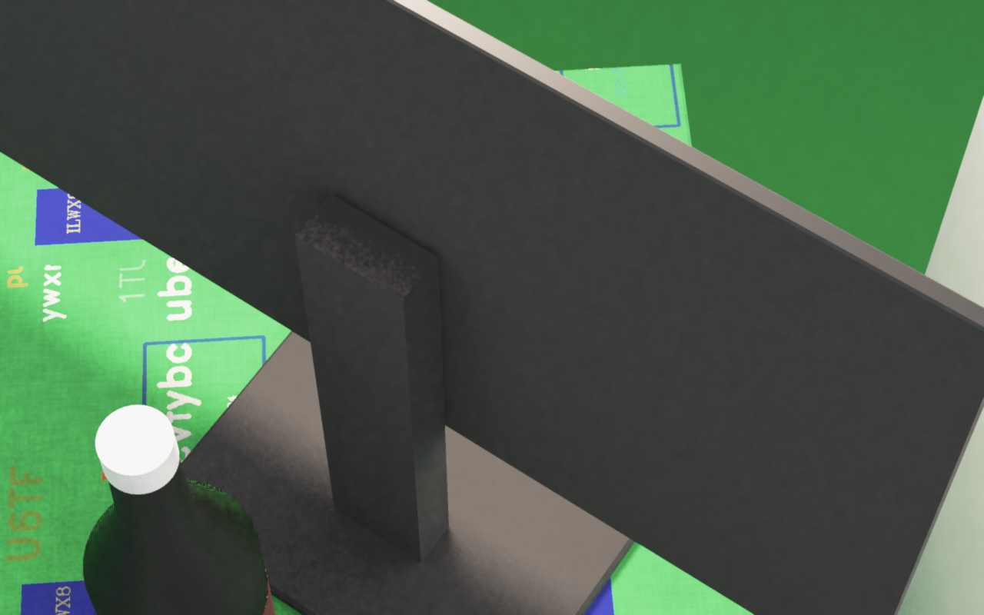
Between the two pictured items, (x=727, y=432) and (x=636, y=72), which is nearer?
(x=727, y=432)

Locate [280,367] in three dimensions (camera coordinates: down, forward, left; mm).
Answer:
(32, 1209, 114)

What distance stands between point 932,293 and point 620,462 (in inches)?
10.49

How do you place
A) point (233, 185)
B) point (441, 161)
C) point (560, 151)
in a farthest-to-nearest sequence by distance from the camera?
point (233, 185), point (441, 161), point (560, 151)

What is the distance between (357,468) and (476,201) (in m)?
0.26

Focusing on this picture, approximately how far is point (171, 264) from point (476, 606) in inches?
10.56

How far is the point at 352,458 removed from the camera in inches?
43.11

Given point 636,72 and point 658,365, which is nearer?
point 658,365

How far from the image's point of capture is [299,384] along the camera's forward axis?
3.949ft

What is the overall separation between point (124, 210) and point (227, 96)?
18.5 centimetres

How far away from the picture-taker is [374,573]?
3.772 feet

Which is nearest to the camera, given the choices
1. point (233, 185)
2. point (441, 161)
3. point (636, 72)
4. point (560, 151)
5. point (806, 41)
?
point (560, 151)

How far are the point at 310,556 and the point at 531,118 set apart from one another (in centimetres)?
41.7

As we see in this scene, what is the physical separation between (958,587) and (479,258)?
0.73 meters

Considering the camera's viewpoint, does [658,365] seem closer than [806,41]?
Yes

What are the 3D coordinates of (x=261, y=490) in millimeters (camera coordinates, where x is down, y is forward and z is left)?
(95, 1173, 120)

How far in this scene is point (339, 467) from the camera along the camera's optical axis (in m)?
1.12

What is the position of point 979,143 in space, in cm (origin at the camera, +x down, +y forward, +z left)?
(-10.3, 140.8, -30.5)

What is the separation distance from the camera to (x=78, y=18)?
0.96m

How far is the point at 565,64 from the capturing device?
217.2 centimetres

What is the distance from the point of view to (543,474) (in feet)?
3.41

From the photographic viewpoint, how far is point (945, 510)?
1.56 metres

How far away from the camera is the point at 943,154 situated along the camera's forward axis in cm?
212.0
